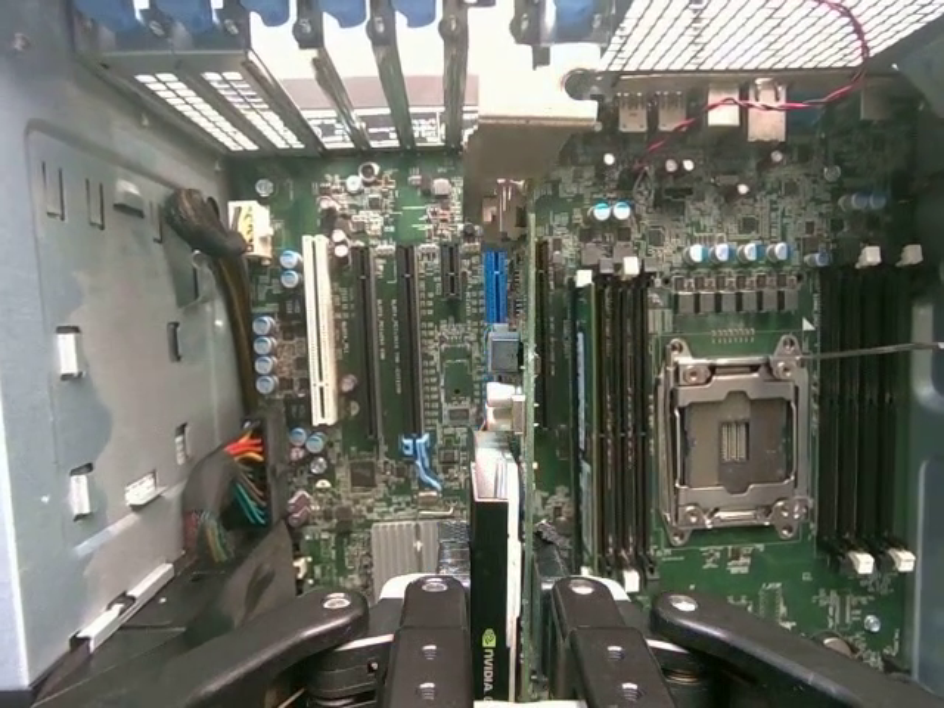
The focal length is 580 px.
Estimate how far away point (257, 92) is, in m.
0.191
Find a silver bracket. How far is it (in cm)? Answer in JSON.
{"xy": [533, 103], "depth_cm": 11.1}
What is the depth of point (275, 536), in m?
0.241
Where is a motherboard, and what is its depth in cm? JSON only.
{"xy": [443, 370], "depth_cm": 27.9}
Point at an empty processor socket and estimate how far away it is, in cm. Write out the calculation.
Position in the image: (735, 435)
Endpoints: (731, 359), (736, 525)
Span in the image = sqrt((736 - 731)^2 + (525 - 359)^2) = 166 px
Physical span ≈ 8.3 cm
Distance from the camera = focal length * physical span / span in the image = 580 * 8.3 / 166 = 29.0 cm
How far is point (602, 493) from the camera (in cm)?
28.2
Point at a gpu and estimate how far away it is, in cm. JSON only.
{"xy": [494, 590], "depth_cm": 12.2}
